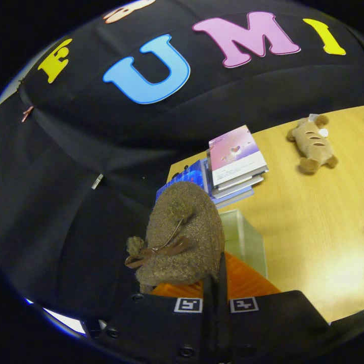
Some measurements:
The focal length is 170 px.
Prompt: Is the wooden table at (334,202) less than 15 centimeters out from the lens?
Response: nope

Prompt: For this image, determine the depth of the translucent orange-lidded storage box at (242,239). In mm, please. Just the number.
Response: 229

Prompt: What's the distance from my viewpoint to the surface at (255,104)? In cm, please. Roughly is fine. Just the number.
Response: 56

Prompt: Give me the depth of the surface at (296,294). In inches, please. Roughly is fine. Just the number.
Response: 2

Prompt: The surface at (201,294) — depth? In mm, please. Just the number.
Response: 75

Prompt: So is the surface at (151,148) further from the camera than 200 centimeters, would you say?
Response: nope

